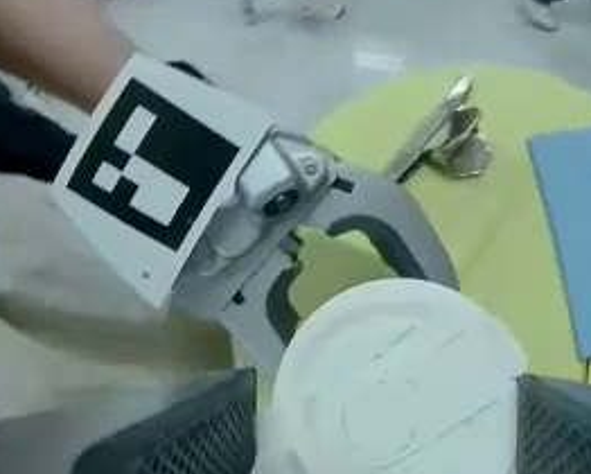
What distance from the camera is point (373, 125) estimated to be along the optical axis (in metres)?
0.368

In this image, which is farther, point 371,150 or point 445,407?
point 371,150

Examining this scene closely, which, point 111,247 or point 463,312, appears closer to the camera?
point 463,312

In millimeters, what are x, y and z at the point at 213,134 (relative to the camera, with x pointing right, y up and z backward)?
(-33, 40, -134)

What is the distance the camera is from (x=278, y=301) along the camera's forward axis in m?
0.190

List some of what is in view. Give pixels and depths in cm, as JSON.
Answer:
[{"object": "lid", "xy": [391, 402], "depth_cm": 9.1}]

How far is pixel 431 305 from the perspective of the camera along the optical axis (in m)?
0.095

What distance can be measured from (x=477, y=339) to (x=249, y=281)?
11.6 centimetres

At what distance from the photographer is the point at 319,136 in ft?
1.279

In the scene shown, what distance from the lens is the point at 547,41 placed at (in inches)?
39.83

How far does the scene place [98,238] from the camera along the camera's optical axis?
0.454 feet

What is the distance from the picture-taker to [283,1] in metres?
1.715

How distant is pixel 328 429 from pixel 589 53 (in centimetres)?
161.6

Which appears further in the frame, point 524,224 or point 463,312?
point 524,224

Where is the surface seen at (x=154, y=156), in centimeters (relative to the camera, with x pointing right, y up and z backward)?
(-5.7, 3.1, -13.4)

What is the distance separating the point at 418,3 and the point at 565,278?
163.0cm

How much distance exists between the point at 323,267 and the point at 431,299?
0.778 ft

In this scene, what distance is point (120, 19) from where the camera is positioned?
2.548 metres
